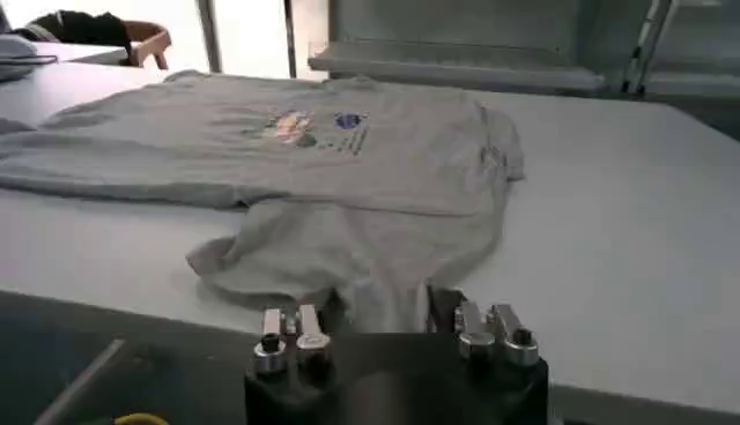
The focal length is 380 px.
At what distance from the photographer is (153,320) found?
222 millimetres

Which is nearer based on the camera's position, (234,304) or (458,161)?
(234,304)

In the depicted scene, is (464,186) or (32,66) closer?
(464,186)

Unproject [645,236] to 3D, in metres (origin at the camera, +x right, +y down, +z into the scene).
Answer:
(0.218, 0.013, 0.305)

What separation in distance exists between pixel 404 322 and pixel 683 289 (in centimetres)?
19.4

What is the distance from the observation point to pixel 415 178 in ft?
1.238

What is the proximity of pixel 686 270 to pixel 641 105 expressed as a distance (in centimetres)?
48.8

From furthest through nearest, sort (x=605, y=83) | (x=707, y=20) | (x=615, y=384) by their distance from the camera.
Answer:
1. (x=707, y=20)
2. (x=605, y=83)
3. (x=615, y=384)

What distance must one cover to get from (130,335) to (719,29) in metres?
1.852

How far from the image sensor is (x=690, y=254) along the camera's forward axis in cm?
28.5

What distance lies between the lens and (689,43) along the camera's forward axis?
1331 mm

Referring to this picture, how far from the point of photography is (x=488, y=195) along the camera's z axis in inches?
13.73

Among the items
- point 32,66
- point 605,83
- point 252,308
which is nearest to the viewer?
point 252,308

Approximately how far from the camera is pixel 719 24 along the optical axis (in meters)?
1.294

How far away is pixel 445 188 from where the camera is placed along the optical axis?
0.359 metres

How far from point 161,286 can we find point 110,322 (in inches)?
1.32

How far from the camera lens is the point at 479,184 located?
0.367 m

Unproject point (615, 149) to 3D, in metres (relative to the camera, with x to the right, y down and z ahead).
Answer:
(0.294, -0.086, 0.463)

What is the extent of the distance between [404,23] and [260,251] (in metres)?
1.441

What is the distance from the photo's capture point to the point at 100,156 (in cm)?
40.0

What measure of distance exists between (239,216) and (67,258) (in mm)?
118

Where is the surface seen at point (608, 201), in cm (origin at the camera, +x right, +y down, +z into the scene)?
(21.6, -1.7, 35.1)

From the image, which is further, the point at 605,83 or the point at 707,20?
the point at 707,20
